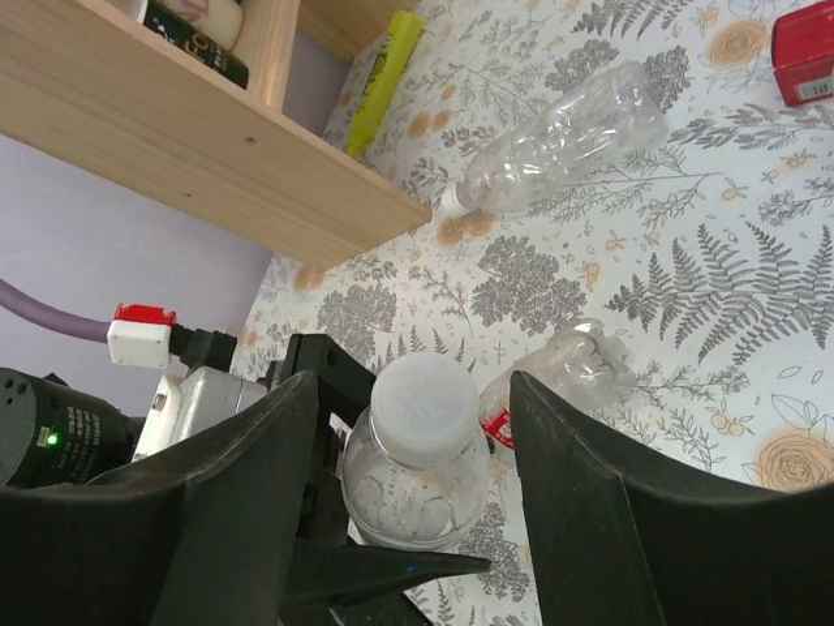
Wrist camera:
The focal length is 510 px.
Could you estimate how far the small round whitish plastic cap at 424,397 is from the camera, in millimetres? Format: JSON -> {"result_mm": 150}
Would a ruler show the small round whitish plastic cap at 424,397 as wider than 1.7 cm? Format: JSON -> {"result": true}
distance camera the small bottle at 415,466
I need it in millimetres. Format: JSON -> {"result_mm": 156}
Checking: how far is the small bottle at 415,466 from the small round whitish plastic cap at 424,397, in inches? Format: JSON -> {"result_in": 0.9}
